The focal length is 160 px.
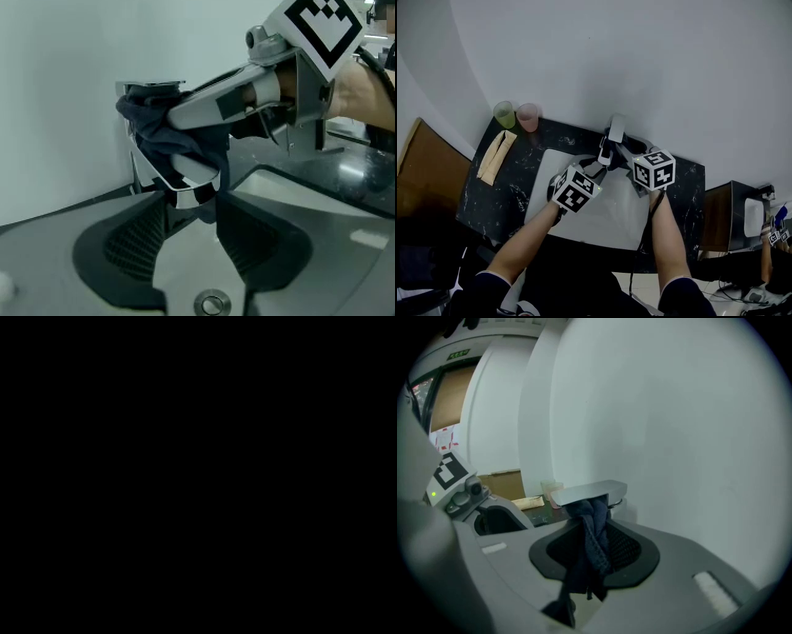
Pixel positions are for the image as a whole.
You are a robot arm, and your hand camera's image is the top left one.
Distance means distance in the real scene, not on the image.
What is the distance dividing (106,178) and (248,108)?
22.2 centimetres

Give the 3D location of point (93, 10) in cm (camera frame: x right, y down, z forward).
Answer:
(-13.0, -17.5, 11.8)

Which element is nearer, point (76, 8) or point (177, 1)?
point (76, 8)

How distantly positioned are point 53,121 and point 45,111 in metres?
0.016

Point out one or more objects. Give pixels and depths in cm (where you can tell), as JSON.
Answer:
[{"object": "drain", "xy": [212, 305]}, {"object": "dark blue cloth", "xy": [164, 130], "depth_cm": 14.0}]

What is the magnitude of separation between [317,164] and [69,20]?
1.570 ft

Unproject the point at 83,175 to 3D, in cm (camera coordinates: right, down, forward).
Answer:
(-16.1, 3.2, 20.2)

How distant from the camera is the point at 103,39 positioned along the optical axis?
5.72 inches

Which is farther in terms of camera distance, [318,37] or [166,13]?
[166,13]

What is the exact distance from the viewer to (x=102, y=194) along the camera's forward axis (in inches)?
8.91

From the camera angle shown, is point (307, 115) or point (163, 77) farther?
point (163, 77)

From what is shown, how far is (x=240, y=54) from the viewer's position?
33.8 cm

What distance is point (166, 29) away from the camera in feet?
0.639

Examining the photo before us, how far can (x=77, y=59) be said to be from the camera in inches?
5.36

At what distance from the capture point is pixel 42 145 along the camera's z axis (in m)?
0.149

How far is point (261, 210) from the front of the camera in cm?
8.9

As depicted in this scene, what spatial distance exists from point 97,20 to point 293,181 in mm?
399

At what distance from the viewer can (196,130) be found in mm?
141
